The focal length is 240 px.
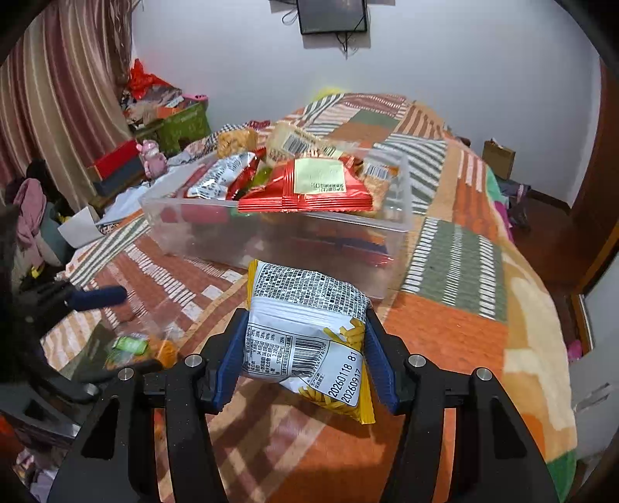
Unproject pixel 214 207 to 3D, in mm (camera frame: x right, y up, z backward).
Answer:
(-68, 38, -174)

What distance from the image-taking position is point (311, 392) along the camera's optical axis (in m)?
0.090

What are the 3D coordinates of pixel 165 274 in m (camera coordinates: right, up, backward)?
(-0.146, -0.018, -0.224)

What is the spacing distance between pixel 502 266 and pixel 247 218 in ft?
0.814

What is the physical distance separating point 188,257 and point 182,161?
960 mm

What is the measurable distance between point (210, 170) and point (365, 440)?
0.860 feet

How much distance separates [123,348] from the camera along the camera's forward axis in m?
0.131

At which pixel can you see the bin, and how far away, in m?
(391, 232), 0.135 m

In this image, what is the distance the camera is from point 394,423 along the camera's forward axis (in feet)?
0.350

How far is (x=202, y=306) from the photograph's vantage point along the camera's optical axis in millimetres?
186

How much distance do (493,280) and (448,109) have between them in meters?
1.520

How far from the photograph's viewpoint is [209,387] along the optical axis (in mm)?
66

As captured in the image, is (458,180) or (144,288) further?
(458,180)

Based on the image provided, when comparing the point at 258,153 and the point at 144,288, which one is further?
the point at 258,153

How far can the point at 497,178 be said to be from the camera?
0.998m

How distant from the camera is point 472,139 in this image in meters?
1.156

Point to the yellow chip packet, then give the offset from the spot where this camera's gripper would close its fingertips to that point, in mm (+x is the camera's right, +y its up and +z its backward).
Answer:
(310, 333), offset (2, 4, 32)

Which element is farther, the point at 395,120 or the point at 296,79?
the point at 296,79

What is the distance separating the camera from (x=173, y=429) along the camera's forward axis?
44 mm
